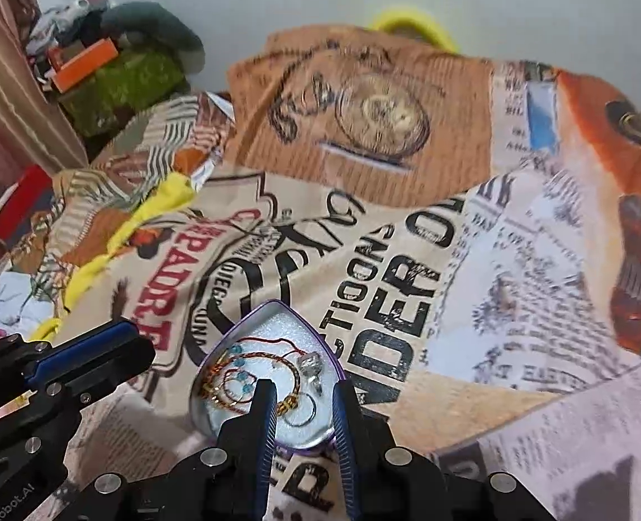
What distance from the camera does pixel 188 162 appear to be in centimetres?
75.9

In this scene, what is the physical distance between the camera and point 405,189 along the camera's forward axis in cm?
40.1

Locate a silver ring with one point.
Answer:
(305, 412)

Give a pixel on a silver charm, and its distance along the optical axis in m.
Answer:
[313,368], 0.204 m

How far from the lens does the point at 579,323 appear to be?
19.6cm

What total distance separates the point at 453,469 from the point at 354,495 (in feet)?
0.37

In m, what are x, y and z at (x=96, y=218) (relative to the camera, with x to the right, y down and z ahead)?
(-0.489, -0.109, 0.645)

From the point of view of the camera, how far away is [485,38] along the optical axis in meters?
0.89

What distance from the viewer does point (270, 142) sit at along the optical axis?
42.8 centimetres

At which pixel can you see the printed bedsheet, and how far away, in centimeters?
(506, 284), 22.7 centimeters

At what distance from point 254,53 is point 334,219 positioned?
1289 mm

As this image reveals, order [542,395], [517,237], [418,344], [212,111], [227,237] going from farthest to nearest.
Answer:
1. [212,111]
2. [227,237]
3. [517,237]
4. [418,344]
5. [542,395]

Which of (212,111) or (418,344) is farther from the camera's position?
(212,111)

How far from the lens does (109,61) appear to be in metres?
1.02

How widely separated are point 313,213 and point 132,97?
1.28 metres

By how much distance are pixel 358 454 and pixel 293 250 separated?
23.2 cm

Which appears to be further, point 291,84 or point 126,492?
point 291,84

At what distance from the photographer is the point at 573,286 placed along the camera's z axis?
0.23 m

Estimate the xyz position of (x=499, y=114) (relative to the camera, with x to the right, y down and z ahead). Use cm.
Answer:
(27.5, -23.3, 44.8)

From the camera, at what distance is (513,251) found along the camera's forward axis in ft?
0.83

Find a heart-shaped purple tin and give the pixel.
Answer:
(221, 337)
